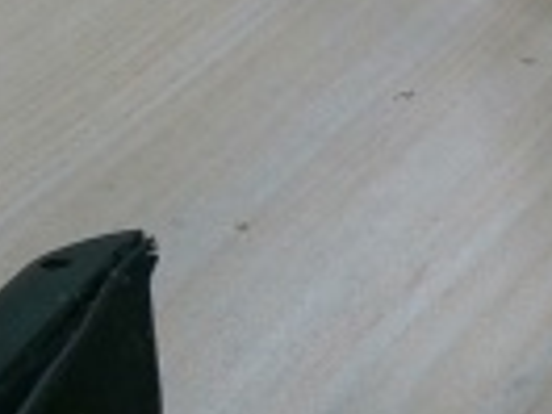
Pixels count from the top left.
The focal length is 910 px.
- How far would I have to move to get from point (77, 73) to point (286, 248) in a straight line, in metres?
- around 0.054 metres
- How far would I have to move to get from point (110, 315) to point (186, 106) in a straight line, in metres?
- around 0.086 metres
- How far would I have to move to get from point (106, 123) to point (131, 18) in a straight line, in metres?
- around 0.025 metres
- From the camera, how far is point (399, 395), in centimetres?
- around 13.5 centimetres
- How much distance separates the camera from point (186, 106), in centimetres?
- around 16.8 centimetres
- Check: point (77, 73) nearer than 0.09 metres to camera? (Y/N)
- N
